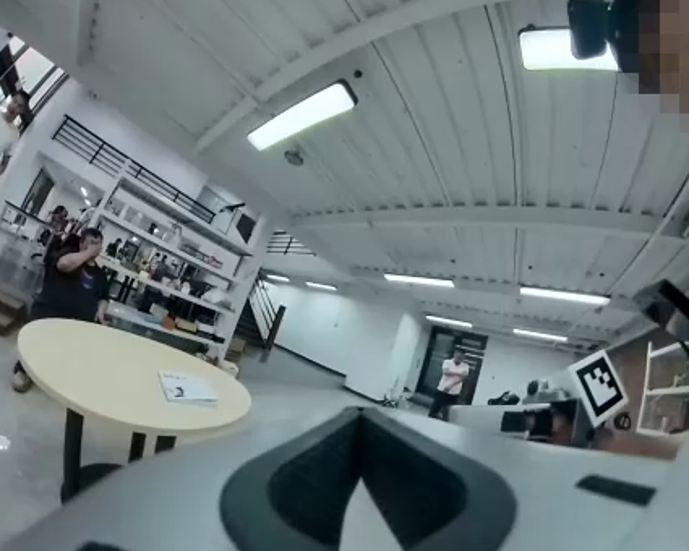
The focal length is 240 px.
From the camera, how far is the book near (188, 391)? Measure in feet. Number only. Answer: 2.5
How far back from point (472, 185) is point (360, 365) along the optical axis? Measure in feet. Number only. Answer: 11.2
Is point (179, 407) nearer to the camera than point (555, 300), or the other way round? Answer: point (179, 407)
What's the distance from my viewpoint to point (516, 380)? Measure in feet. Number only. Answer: 15.6
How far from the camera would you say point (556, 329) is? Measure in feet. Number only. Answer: 13.9
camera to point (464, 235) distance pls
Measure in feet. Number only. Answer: 9.6
